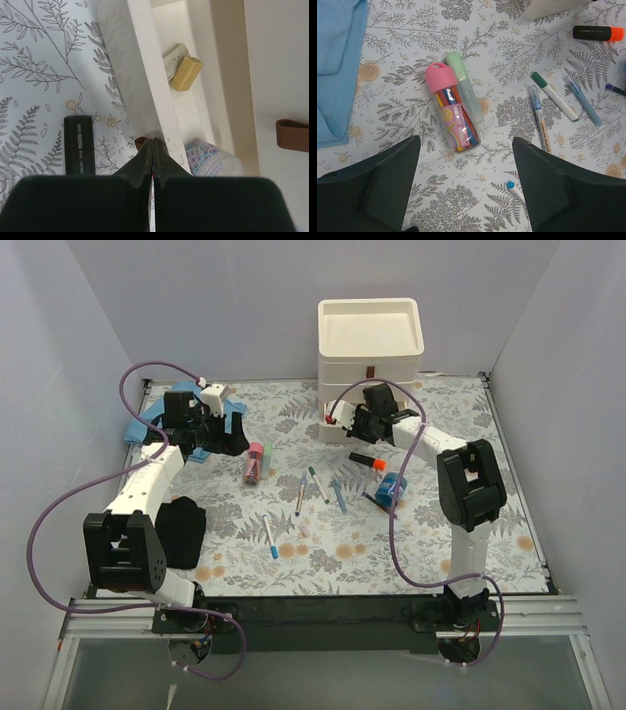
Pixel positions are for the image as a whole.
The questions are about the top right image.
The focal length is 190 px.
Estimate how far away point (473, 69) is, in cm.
31.3
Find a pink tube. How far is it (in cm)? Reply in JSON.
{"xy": [452, 113], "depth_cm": 26.3}
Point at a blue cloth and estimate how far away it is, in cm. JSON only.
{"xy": [338, 63], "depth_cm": 26.2}
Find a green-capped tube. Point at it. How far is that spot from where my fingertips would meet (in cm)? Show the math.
Where the fingertips would meet: at (466, 140), depth ≈ 14.9 cm
Green-capped tube: at (464, 87), depth ≈ 29.2 cm
Ahead = object depth - fingertip depth = 29.2 - 14.9 = 14.3 cm
Right of the fingertips ≈ -0.4 cm
Down from the fingertips ≈ -6.5 cm
Total distance = √(ahead² + right² + down²) = √(14.3² + (-0.4)² + (-6.5)²) = 15.7 cm
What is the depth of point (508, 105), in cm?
32.6
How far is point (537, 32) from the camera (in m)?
0.341
